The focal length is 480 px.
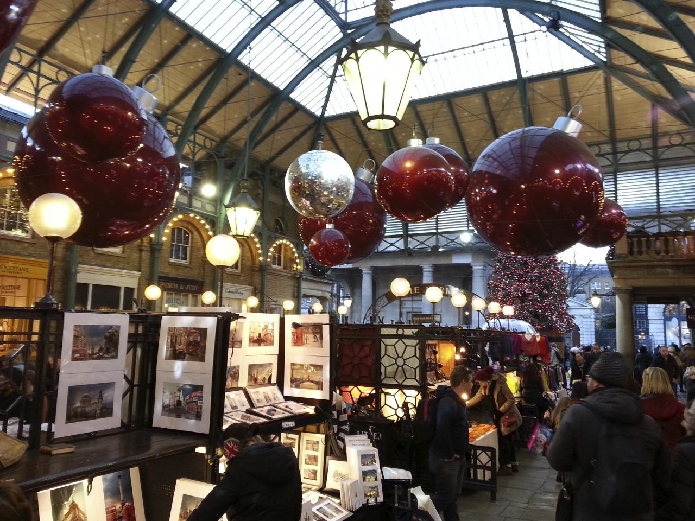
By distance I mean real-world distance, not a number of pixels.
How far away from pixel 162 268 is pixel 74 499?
1312cm

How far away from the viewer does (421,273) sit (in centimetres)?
2558

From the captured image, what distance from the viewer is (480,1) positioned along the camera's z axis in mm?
12164

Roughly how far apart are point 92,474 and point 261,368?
2017 millimetres

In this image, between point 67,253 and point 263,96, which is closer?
point 67,253

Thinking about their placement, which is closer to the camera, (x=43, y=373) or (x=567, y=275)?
(x=43, y=373)

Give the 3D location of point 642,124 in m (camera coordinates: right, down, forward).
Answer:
(10.03, -4.64, 16.39)

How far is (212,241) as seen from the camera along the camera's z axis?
3.70m

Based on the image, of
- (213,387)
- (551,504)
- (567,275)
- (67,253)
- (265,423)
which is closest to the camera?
(213,387)

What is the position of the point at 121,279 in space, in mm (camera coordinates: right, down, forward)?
(-6206, 515, 13266)

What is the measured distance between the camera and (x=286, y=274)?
1991 centimetres

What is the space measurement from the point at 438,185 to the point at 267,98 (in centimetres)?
1420

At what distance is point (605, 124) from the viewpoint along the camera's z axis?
54.9 feet

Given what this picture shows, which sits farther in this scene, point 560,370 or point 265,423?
point 560,370

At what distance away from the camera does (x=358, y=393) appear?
668 cm

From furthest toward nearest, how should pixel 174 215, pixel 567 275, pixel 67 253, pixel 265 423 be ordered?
pixel 567 275, pixel 174 215, pixel 67 253, pixel 265 423

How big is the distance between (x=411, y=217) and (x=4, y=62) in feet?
35.1

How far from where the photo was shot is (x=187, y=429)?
260 centimetres

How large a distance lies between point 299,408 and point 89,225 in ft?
7.02

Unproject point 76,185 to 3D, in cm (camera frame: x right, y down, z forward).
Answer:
(-115, -32, 205)

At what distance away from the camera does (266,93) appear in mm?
15625

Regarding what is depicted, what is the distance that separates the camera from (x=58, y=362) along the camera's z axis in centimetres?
219

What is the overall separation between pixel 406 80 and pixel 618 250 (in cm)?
1009
